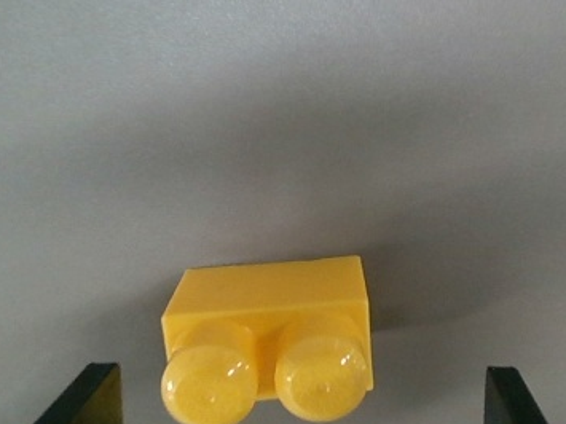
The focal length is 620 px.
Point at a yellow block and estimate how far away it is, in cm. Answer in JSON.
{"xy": [270, 330], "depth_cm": 18.1}
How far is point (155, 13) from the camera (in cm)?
20.1
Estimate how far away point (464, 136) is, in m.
0.21
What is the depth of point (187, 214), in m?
0.21
